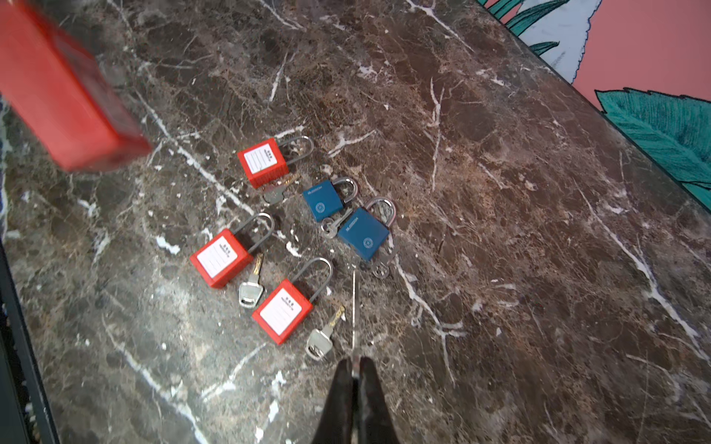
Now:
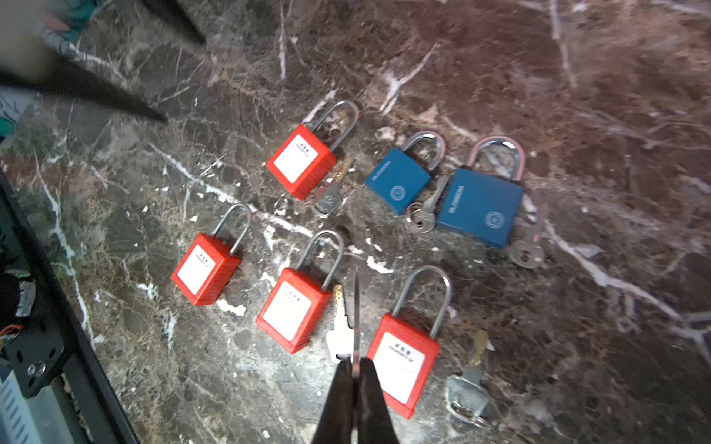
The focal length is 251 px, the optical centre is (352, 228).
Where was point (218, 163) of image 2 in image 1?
[196, 135]
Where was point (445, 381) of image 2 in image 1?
[310, 332]
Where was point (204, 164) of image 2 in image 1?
[183, 130]
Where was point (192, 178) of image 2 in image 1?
[168, 137]
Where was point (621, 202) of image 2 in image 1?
[434, 257]
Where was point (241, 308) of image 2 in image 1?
[176, 247]
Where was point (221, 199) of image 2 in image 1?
[189, 162]
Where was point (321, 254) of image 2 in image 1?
[255, 229]
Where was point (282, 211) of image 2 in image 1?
[237, 190]
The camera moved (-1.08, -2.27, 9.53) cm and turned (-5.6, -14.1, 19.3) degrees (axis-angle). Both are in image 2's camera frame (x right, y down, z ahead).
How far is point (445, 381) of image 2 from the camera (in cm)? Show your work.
In image 1: (310, 332)
Lens distortion: small, but non-square pixels can throw off triangulation
Depth ≈ 16.6 cm
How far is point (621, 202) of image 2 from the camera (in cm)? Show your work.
In image 1: (434, 257)
Lens distortion: small
Corrected for the turn = (434, 257) rotated by (5.6, 14.1, -19.3) degrees = (510, 191)
Shift in x = 510 - 621 = -111 px
Pixels from centre = 510 - 352 = 158 px
Depth = (focal length * move right - pixels from centre * move ahead) / shift = (251 * (-1.08) - 158 * 9.53) / (-111) = (-271.08 - 1505.74) / (-111) = -1776.82 / (-111) = 16.0 cm
